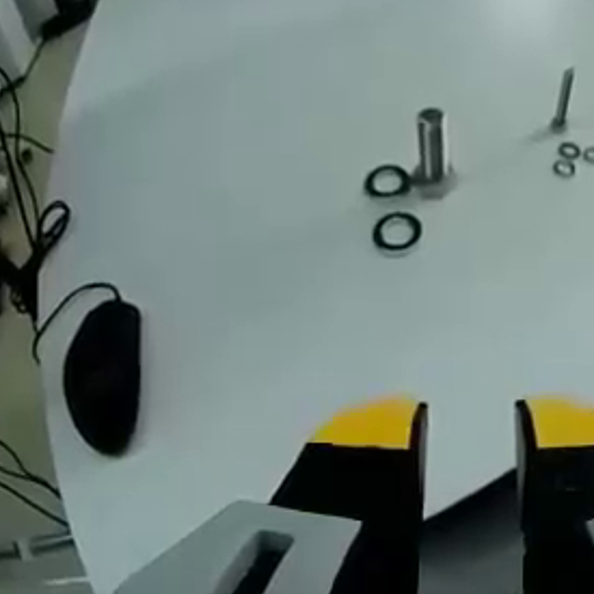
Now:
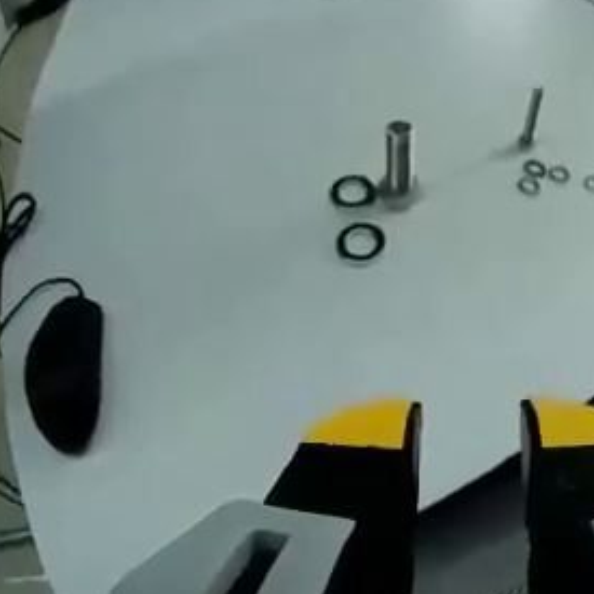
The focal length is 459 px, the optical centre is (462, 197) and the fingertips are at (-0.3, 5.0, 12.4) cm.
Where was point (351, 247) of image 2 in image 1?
[388, 237]
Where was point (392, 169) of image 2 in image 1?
[425, 157]
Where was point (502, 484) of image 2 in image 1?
[514, 484]
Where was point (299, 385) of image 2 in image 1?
[336, 380]
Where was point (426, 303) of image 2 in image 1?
[462, 291]
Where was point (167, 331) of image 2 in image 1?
[203, 329]
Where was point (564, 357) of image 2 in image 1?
out of view
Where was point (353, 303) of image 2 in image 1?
[389, 295]
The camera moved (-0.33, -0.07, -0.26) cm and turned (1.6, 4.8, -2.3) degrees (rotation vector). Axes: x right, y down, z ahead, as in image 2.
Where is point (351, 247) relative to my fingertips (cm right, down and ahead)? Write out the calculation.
In image 1: (388, 237)
Lens distortion: small
Without the rotation = (388, 237) rotated by (-1.6, -4.8, 2.3) degrees = (346, 247)
Disparity in x = 346 - 351 = -5 px, too small to triangulate
Depth by eye ≈ 32.0 cm
Right of the camera ≈ -7.9 cm
Down from the camera ≈ 3.6 cm
Offset = (right, down, depth) - fingertips = (-7.9, 3.6, 32.0) - (-0.3, 5.0, 12.4) = (-7.6, -1.4, 19.6) cm
Would the fingertips close on that exact spot? no
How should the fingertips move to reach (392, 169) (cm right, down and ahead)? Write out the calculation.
In image 1: (425, 157)
Lens distortion: small
Without the rotation = (425, 157) rotated by (-1.6, -4.8, 2.3) degrees = (387, 167)
Disparity in x = 387 - 392 = -5 px, too small to triangulate
Depth by eye ≈ 32.5 cm
Right of the camera = (x - centre x) × depth / focal length = (392 - 462) × 32.5 / 459 = -5.0 cm
Down from the camera = (y - centre y) × depth / focal length = (169 - 197) × 32.5 / 459 = -2.0 cm
Offset = (right, down, depth) - fingertips = (-5.0, -2.0, 32.5) - (-0.3, 5.0, 12.4) = (-4.7, -7.0, 20.1) cm
Would the fingertips close on that exact spot? no
